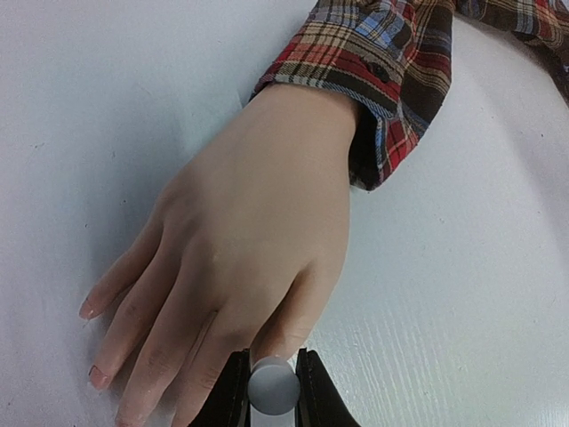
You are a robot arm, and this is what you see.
From where this photo was taken, how far away is the point at (x=515, y=152)?
Answer: Approximately 202 mm.
Let me know how far beyond the point at (x=422, y=289) the point at (x=448, y=169) sits along the viewing direction.
Answer: Approximately 29 mm.
What's the camera's distance to the point at (x=318, y=155)?
Answer: Approximately 128 mm.
What's the distance from my viewpoint to the point at (x=69, y=375)?
Answer: Approximately 111 mm.
Estimate the real-world distance between the point at (x=515, y=152) and the point at (x=460, y=140).
Answer: Approximately 71 mm.
Report the depth value at the point at (x=460, y=140).
Answer: Approximately 192 mm.
If I'm looking through this camera, how far away is the point at (x=212, y=132)?
Answer: Approximately 163 mm.
How far apart are the point at (x=69, y=375) and the point at (x=318, y=155) in real space, point to point?
Answer: Approximately 162 mm.
